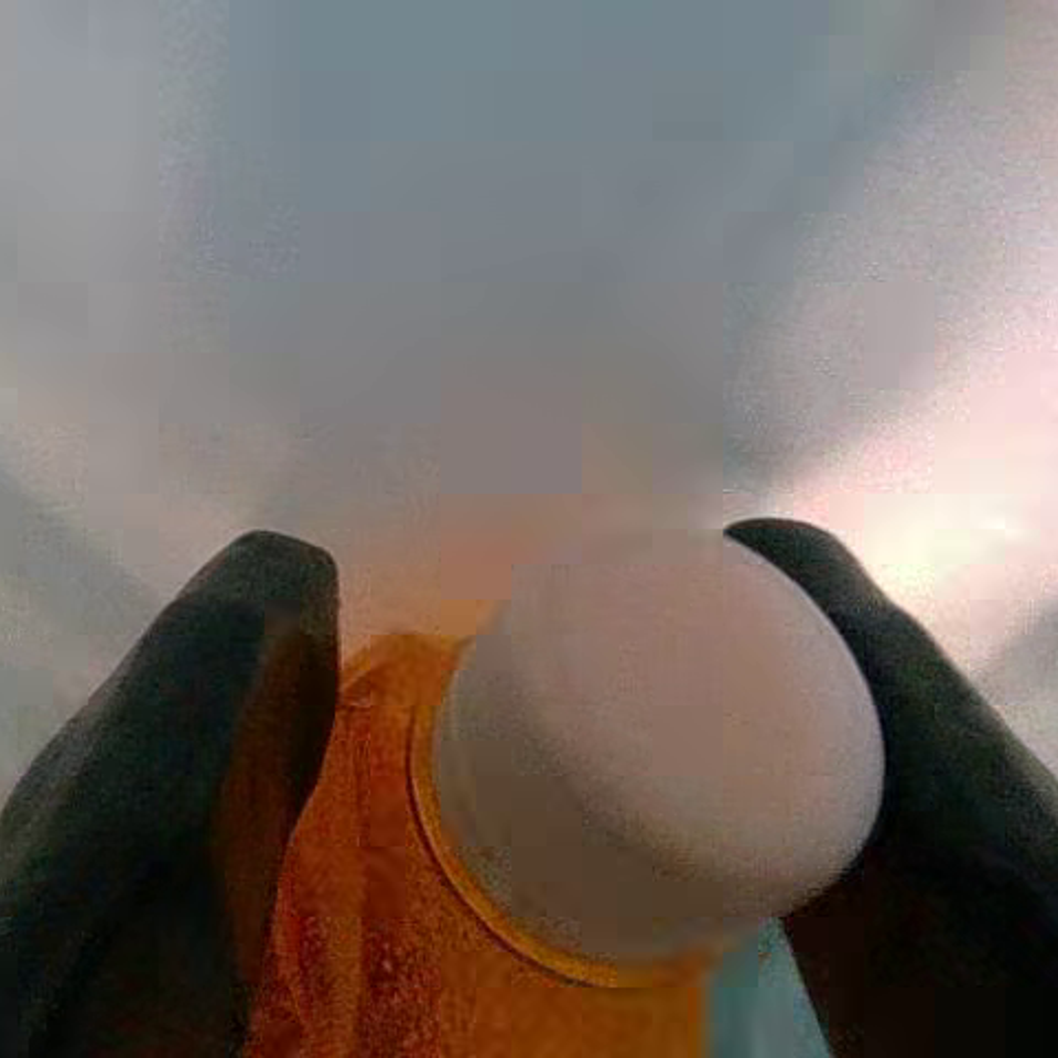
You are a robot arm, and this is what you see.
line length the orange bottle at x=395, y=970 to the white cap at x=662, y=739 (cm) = 3
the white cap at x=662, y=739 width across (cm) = 3
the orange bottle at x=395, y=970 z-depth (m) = 0.07
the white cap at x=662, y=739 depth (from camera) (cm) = 6
